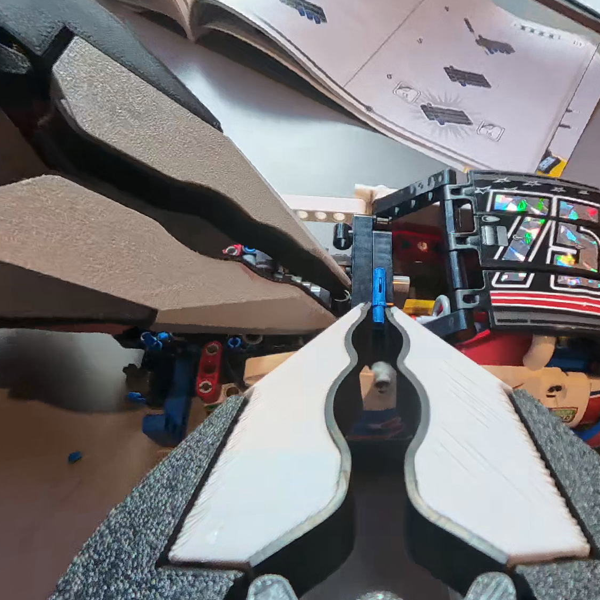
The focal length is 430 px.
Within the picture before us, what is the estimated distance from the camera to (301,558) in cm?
6.4

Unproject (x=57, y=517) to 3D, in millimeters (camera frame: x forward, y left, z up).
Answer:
(171, 88, -83)

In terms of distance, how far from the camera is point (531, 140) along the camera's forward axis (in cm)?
28.2

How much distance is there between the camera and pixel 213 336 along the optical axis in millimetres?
177

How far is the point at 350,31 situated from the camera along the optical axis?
12.41 inches

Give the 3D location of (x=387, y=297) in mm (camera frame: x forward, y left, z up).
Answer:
(155, -33, 0)

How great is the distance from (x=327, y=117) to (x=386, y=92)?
0.150ft

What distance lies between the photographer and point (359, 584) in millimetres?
147

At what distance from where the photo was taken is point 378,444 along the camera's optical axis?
175 millimetres

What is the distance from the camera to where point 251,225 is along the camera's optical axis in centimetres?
14.4

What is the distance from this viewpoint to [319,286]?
170mm

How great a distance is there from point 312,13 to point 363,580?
1.092 ft

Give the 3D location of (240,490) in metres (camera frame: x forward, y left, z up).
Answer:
(0.073, 0.010, -0.033)

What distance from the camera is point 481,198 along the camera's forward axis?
15.8 centimetres
